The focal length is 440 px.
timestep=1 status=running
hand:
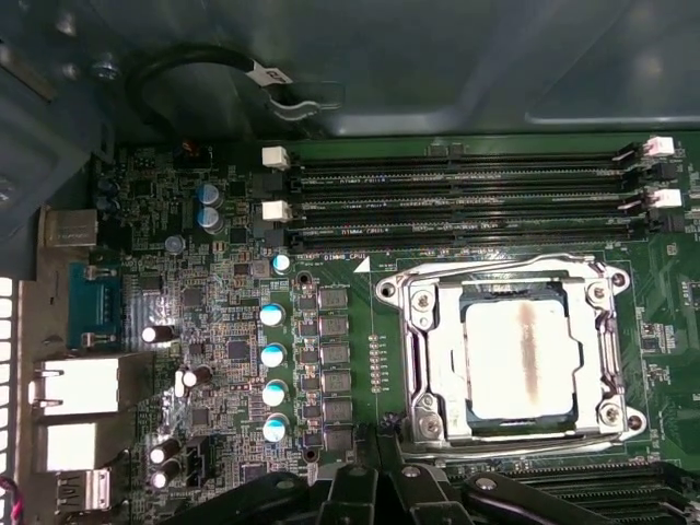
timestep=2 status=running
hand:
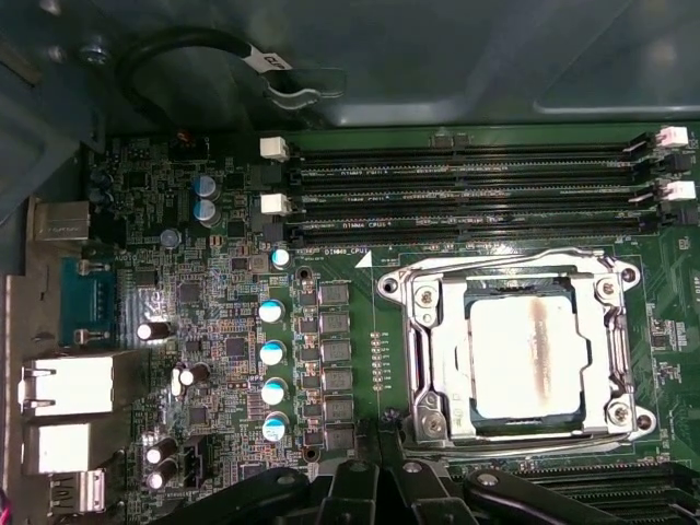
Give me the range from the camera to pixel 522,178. 17.1 cm.
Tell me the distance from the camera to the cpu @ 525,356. 15.8 cm.
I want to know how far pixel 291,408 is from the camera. 16.0 cm.
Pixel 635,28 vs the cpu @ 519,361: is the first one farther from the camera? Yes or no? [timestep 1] No.
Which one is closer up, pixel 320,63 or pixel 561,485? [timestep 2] Pixel 320,63.
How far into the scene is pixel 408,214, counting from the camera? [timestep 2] 16.8 cm.
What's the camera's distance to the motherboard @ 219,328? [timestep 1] 16.7 cm.
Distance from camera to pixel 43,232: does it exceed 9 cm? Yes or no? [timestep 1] Yes.
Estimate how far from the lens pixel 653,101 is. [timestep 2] 16.4 cm.
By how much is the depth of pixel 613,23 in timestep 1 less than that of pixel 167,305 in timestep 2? 4.4 cm.
